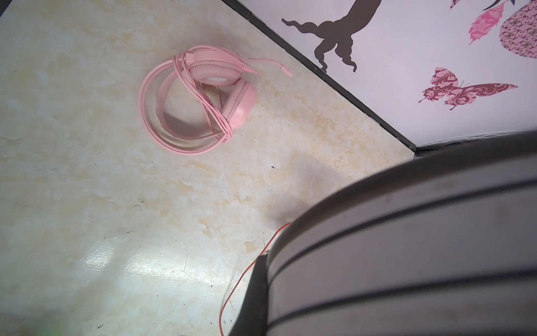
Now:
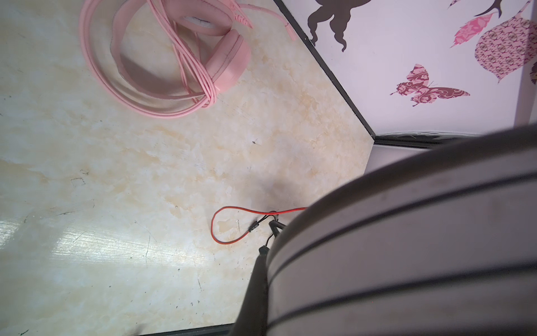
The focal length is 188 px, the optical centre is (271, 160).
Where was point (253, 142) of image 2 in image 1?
[272, 167]
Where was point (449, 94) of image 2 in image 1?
[490, 90]
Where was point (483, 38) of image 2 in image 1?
[505, 27]
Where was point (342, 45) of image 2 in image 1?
[352, 66]
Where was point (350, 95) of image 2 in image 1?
[374, 110]
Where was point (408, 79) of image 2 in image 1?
[433, 83]
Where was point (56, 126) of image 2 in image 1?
[124, 169]
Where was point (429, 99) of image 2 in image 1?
[467, 99]
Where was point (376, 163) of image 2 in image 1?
hidden
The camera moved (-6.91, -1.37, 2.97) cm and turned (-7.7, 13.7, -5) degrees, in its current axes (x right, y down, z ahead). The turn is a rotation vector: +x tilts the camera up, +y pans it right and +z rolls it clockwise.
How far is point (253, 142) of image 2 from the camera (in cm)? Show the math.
Same point in image 1: (272, 167)
Lens distortion: small
Corrected for the turn = (272, 167) rotated by (7.7, -13.7, 5) degrees = (227, 139)
Parallax in x = 227 − 253 = -26 px
Pixels from centre = 227 − 271 = -44 px
Depth = (focal length × move right − pixels from centre × move ahead) ÷ parallax = (188 × (-6.91) − (-44) × 2.97) ÷ (-26) = (-1299.08 − (-130.68)) ÷ (-26) = -1168.4 ÷ (-26) = 44.9 cm
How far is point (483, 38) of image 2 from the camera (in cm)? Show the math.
Same point in image 1: (505, 27)
Lens distortion: small, but non-square pixels can throw off triangulation
Depth ≈ 38.4 cm
